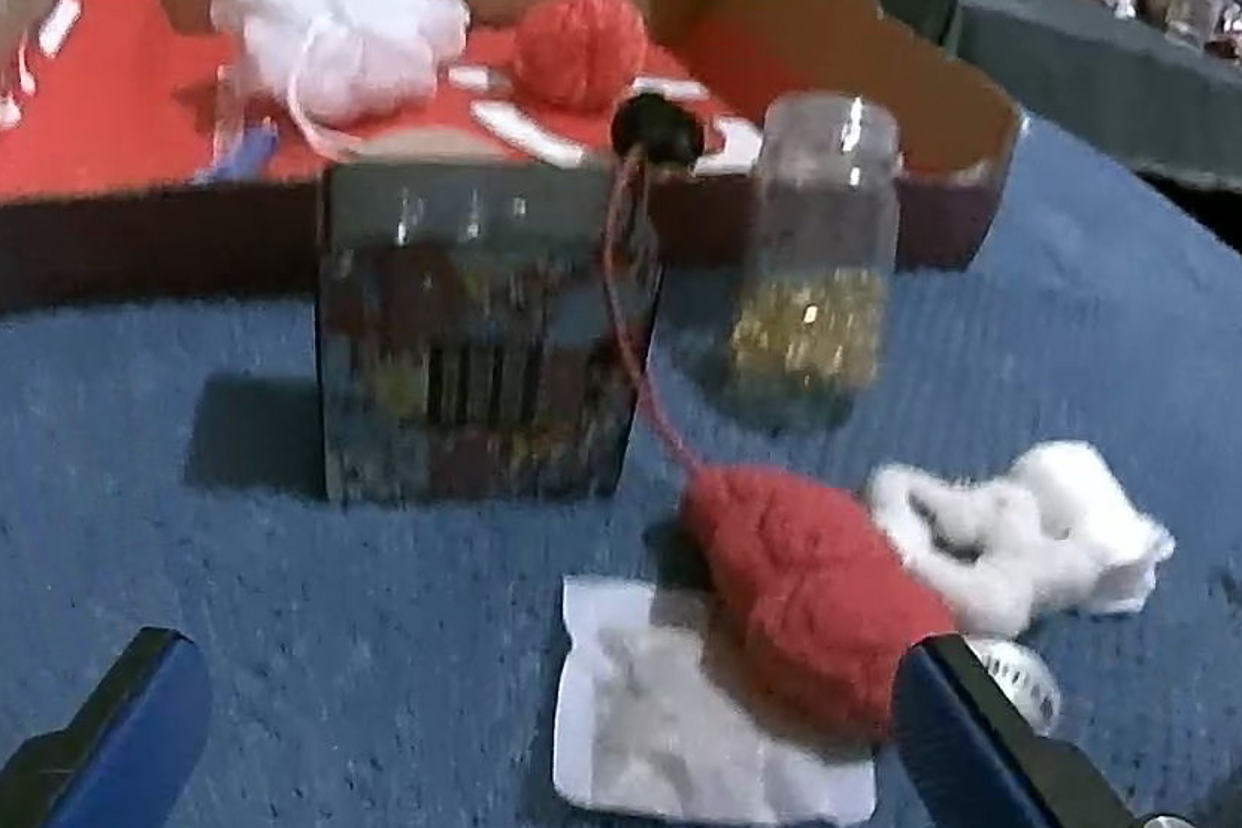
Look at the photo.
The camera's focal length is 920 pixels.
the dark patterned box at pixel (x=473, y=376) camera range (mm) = 184
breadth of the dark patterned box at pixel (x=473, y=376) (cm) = 6
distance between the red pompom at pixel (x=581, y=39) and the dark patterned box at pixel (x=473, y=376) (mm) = 240
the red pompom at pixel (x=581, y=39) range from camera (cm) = 37
